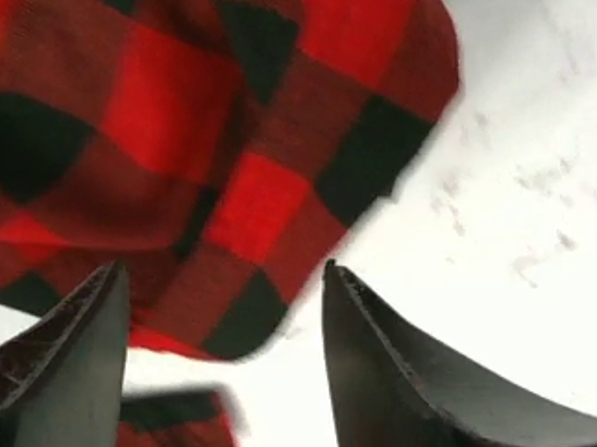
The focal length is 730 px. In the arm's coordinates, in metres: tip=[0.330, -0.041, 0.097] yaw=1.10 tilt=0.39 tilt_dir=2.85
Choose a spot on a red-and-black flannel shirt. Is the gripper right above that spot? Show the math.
Red-and-black flannel shirt: at (17, 13)
Spot straight below the gripper: (240, 159)
Gap right in the picture ≈ -0.065 m
Gap up in the picture ≈ 0.035 m
Picture right, in the arm's axes = (cos(yaw), sin(yaw)) = (cos(1.10), sin(1.10)) = (0.454, 0.891)
Picture up, in the arm's axes = (-sin(yaw), cos(yaw)) = (-0.891, 0.454)
Move = gap right · picture right + gap up · picture up = -0.065 · (0.454, 0.891) + 0.035 · (-0.891, 0.454) = (-0.061, -0.042) m
Goal = tip + move = (0.330, -0.041) + (-0.061, -0.042) = (0.269, -0.083) m
Distance to move = √((-0.061)² + (-0.042)²) = 0.074 m
Lined up (within 0.02 m)? 0.074 ≥ 0.02, so no
